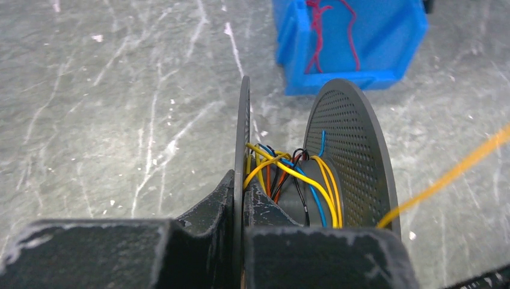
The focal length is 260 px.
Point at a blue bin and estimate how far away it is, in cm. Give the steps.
Pixel: (390, 26)
Endpoints: (277, 47), (417, 47)
Size in the image = 417 - 277 = 140 px
Actual size ≈ 16.7 cm
Distance from the camera = focal length × actual size / size in the image = 260 × 16.7 / 140 = 31.0 cm
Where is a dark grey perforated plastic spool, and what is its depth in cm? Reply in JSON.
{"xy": [342, 115], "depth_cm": 15.6}
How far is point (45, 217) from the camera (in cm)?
29.3
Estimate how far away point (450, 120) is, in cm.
39.8
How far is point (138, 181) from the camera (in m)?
0.316
